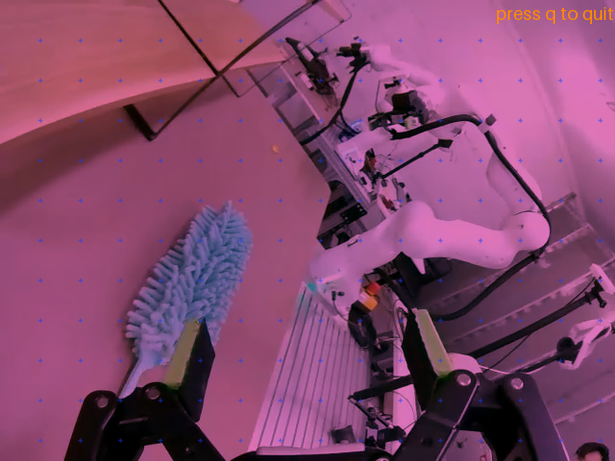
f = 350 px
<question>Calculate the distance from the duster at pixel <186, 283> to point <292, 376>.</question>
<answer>about 460 millimeters</answer>
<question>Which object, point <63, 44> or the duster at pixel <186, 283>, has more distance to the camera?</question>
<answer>the duster at pixel <186, 283></answer>
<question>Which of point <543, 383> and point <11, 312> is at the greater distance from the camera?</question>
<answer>point <543, 383></answer>
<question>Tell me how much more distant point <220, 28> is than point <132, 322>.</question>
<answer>about 202 millimeters</answer>
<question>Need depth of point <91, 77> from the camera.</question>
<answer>about 240 millimeters</answer>
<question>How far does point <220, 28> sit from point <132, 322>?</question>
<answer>about 518 millimeters</answer>
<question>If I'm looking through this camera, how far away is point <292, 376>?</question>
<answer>about 764 millimeters</answer>
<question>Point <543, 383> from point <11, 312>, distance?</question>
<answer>about 3108 millimeters</answer>
